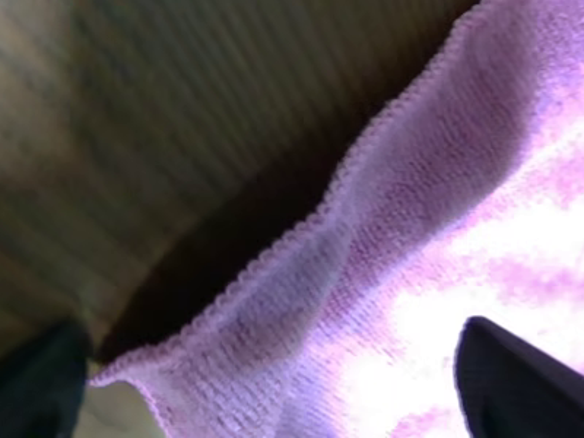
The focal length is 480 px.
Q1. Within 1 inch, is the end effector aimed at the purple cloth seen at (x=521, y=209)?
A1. Nope.

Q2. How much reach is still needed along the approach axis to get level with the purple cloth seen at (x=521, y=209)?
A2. About 6.1 centimetres.

